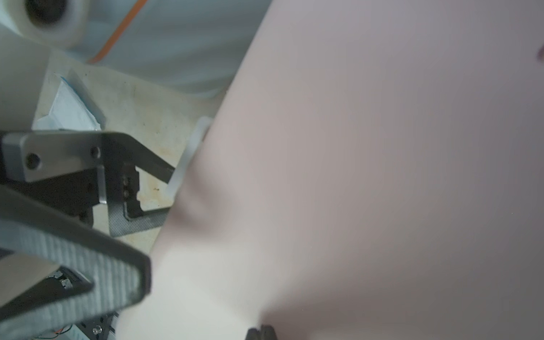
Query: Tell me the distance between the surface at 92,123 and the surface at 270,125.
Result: 37cm.
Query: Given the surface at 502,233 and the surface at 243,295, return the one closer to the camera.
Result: The surface at 502,233.
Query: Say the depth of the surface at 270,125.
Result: 8cm.
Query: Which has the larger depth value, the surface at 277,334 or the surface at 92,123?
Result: The surface at 92,123.
